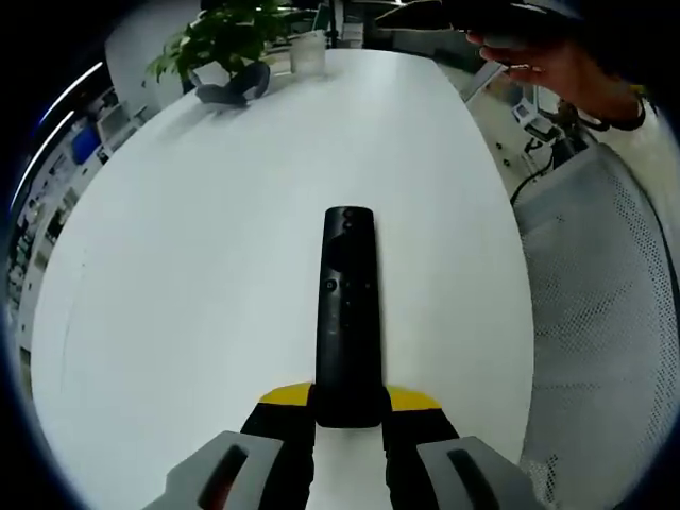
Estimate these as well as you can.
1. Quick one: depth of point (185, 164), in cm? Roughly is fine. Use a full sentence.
Seen from the camera, point (185, 164) lies at a depth of 23 centimeters.
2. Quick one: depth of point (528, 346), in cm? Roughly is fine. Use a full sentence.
Seen from the camera, point (528, 346) lies at a depth of 13 centimeters.
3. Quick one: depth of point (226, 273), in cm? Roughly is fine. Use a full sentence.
Seen from the camera, point (226, 273) lies at a depth of 16 centimeters.
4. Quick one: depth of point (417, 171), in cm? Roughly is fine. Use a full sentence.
Seen from the camera, point (417, 171) lies at a depth of 21 centimeters.
